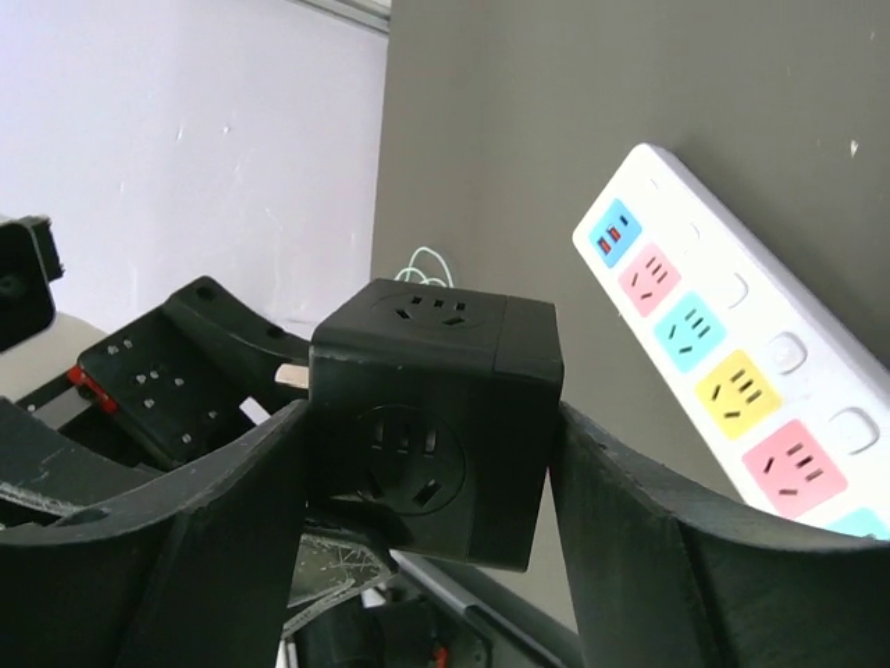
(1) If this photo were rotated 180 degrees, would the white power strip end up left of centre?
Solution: Yes
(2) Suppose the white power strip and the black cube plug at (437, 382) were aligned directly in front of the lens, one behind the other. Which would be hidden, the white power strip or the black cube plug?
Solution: The white power strip
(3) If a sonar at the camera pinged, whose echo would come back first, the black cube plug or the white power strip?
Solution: The black cube plug
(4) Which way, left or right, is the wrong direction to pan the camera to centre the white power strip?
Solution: Left
